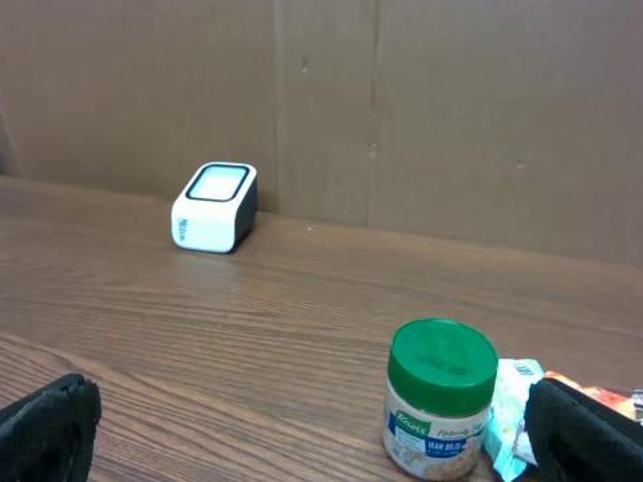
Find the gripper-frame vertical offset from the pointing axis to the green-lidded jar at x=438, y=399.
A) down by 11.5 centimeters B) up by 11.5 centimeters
A
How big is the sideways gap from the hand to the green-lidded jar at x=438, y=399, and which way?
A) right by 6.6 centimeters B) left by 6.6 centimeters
A
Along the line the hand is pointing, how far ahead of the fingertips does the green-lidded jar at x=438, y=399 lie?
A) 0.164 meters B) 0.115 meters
B
